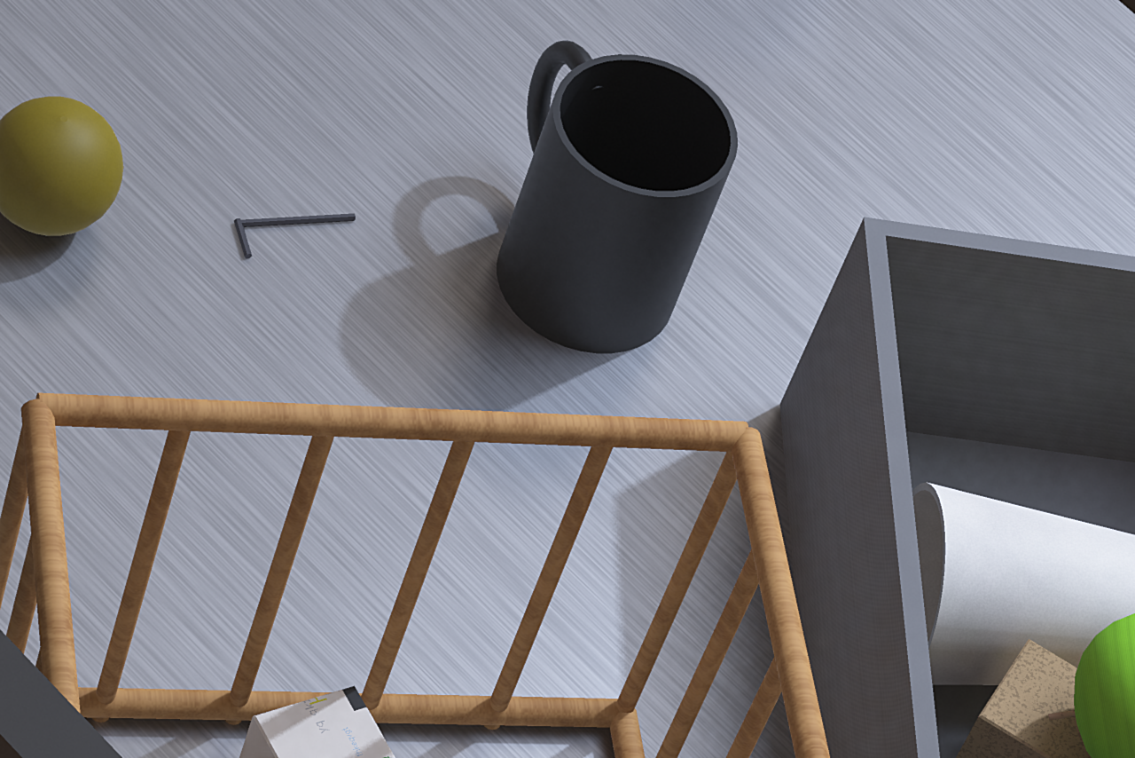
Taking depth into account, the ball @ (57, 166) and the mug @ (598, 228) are 22 cm apart.
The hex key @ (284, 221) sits 177 cm from the camera.
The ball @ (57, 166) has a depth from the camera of 169 cm.
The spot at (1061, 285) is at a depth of 171 cm.
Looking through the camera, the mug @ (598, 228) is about 171 cm away.
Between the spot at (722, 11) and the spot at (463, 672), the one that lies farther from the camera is the spot at (722, 11).
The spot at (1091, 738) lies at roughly 156 cm from the camera.
